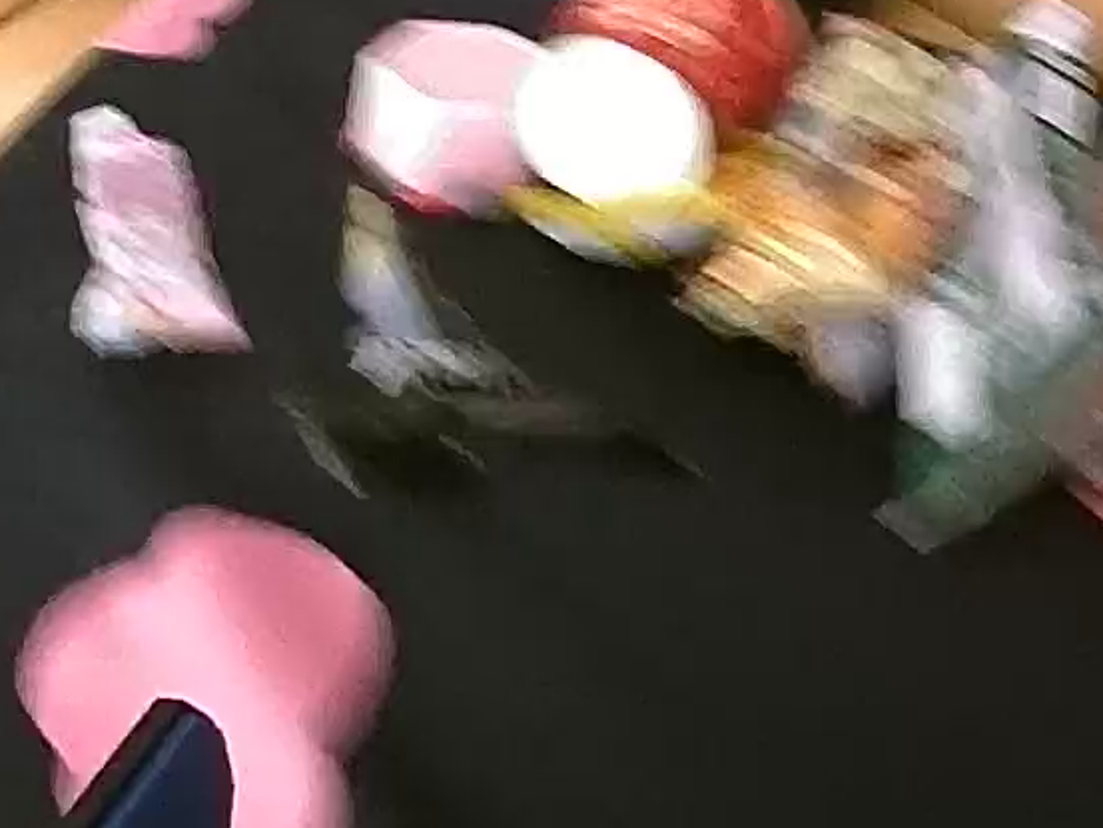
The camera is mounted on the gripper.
The depth of the red cup @ (677, 28) is 31.8 centimeters.
The white lid @ (613, 116) has a depth from the camera of 31.8 centimeters.
To grasp the white lid @ (613, 116), the gripper must open about 4.4 centimeters.
